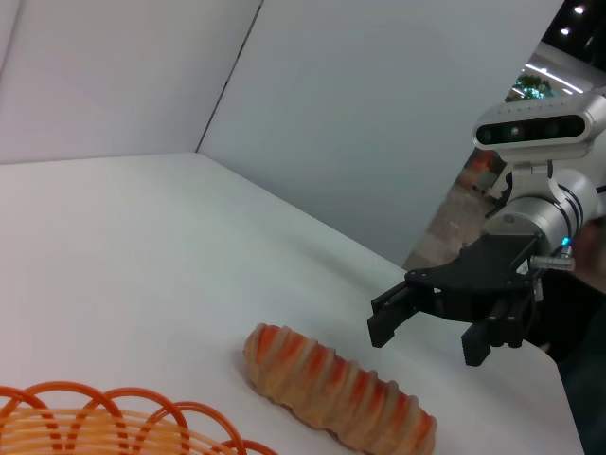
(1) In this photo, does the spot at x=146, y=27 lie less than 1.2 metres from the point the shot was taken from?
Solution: Yep.
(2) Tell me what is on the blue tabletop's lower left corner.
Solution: The tabletop is white, not blue; an orange woven basket is there.
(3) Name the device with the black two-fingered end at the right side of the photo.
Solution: A robot arm's gripper
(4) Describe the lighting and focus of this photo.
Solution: The white surfaces are evenly lit with soft shadows, while the background at the upper right is darker and blurry.
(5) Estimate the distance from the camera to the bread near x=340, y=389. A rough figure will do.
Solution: Approx. 0.36 metres.
